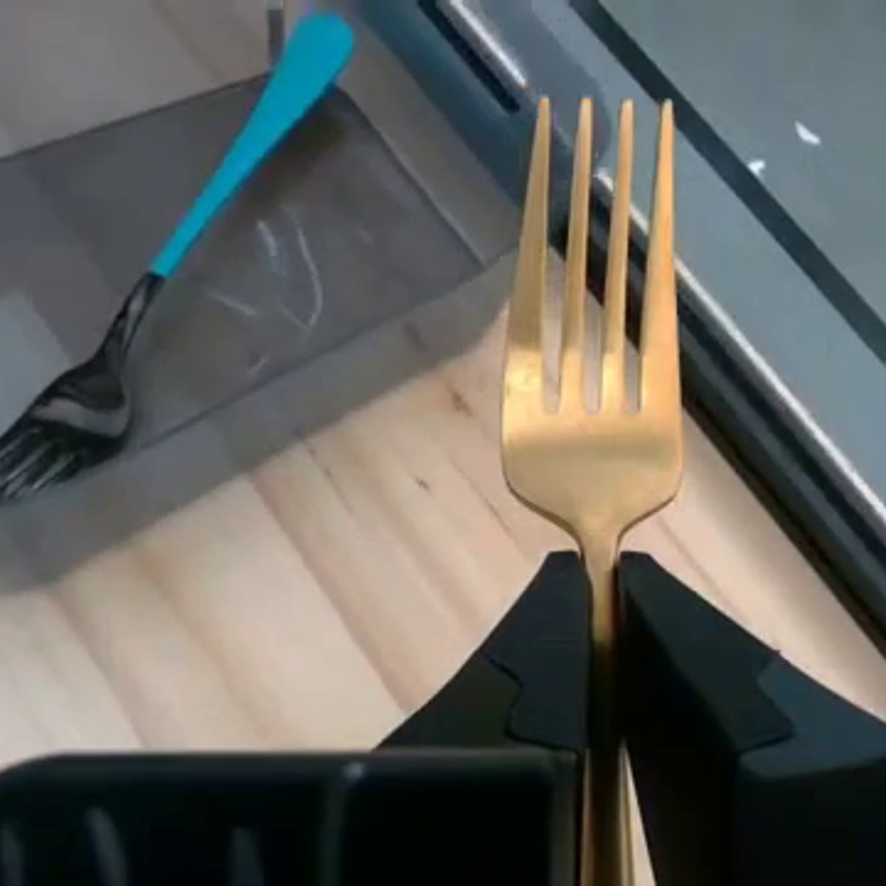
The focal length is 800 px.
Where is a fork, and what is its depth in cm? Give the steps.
Pixel: (591, 456)
Opposite edges: (515, 492), (675, 492)
Apparent size = 675 - 515 = 160 px
Real size ~ 2.2 cm
Distance from the camera = focal length * real size / apparent size = 800 * 2.2 / 160 = 11.0 cm
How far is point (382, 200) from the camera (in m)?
0.264
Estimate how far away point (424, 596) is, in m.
0.221
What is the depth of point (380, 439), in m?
0.235
